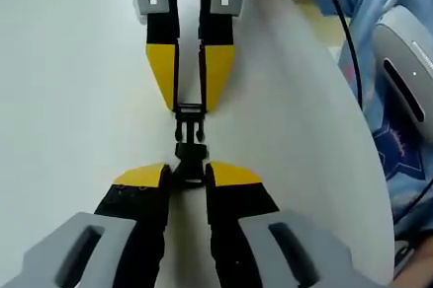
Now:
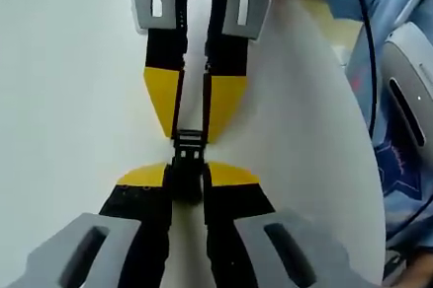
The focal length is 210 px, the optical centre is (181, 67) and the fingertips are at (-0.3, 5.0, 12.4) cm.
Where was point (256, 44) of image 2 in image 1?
[239, 22]
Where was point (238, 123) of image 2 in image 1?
[233, 98]
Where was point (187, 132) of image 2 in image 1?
[187, 105]
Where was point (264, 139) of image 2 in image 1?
[258, 117]
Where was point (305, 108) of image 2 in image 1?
[298, 90]
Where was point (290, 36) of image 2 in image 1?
[279, 26]
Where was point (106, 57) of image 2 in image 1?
[106, 54]
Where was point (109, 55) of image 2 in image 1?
[109, 53]
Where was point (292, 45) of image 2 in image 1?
[281, 34]
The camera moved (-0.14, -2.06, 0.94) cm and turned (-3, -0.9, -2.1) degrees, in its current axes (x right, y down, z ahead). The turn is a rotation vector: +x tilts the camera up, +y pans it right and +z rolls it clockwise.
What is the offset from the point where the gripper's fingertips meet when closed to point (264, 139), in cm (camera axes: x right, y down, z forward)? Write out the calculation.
Match in image 1: (258, 117)
Lens distortion: too large to triangulate
Depth by eye ≈ 13.8 cm
Right of the camera ≈ 6.1 cm
Down from the camera ≈ 5.3 cm
From the fingertips = (right, down, depth) - fingertips = (6.1, 5.3, 13.8) - (-0.3, 5.0, 12.4) = (6.4, 0.3, 1.4) cm
Between the fingers? no
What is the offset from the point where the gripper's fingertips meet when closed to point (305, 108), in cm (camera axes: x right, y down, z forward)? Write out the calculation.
Match in image 1: (298, 90)
Lens distortion: too large to triangulate
Depth by eye ≈ 15.4 cm
Right of the camera ≈ 10.7 cm
Down from the camera ≈ 3.6 cm
From the fingertips = (right, down, depth) - fingertips = (10.7, 3.6, 15.4) - (-0.3, 5.0, 12.4) = (11.0, -1.4, 3.0) cm
Between the fingers? no
